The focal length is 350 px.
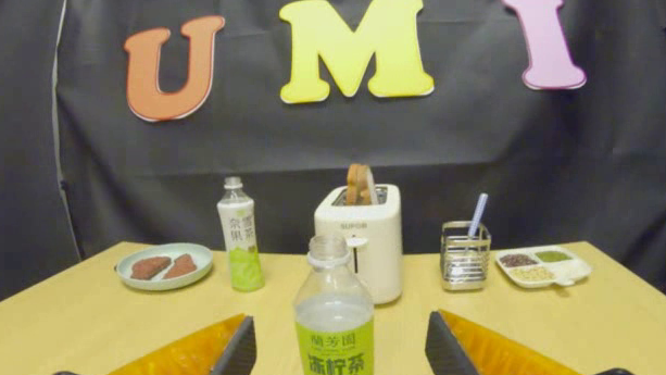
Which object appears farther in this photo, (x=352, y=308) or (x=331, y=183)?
(x=331, y=183)

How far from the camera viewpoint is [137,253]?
2.194 ft

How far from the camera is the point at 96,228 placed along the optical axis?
0.905 meters

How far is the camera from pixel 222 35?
0.782 metres

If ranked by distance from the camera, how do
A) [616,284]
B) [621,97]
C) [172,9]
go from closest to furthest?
1. [616,284]
2. [621,97]
3. [172,9]

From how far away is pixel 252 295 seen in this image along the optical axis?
555 mm

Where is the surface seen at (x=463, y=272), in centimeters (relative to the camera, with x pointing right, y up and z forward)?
(20.5, -15.5, 51.4)

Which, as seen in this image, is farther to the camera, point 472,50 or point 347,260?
point 472,50

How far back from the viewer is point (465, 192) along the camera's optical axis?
0.732 m

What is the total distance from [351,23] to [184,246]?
0.703m

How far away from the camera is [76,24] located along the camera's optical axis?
2.680 feet

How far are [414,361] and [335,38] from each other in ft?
2.458

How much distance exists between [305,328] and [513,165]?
0.645m

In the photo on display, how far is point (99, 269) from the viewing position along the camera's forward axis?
0.636m

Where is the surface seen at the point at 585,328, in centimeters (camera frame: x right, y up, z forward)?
(33.5, -22.1, 33.9)

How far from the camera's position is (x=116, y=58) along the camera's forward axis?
0.828 meters

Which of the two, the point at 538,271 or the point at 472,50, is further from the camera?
the point at 472,50

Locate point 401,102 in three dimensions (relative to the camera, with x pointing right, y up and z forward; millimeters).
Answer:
(149, 213, 737)

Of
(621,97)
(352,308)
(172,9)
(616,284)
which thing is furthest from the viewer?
(172,9)

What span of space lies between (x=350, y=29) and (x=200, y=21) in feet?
1.339

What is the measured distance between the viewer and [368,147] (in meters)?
0.756

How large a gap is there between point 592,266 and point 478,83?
0.504 meters

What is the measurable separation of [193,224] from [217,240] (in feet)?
0.262
